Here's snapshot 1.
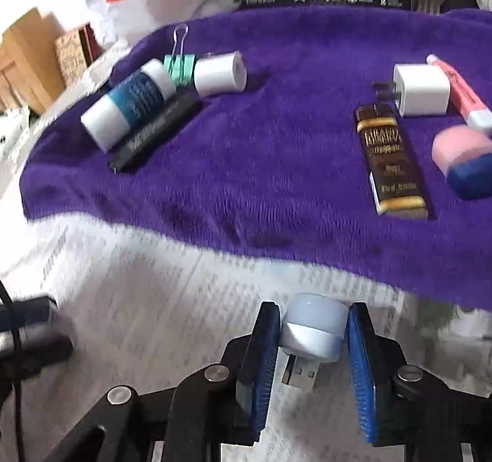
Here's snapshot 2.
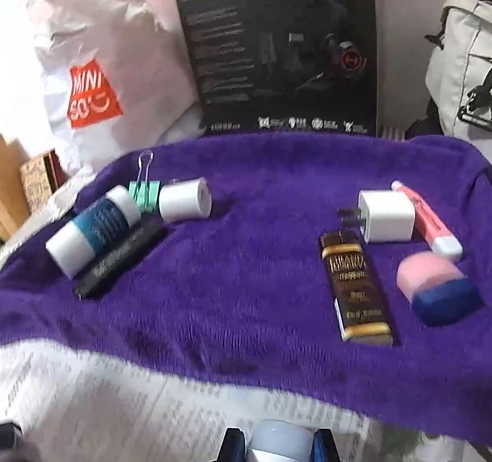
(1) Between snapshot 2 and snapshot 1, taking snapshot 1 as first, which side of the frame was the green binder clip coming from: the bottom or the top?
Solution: The top.
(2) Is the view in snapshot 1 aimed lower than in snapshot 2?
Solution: Yes.
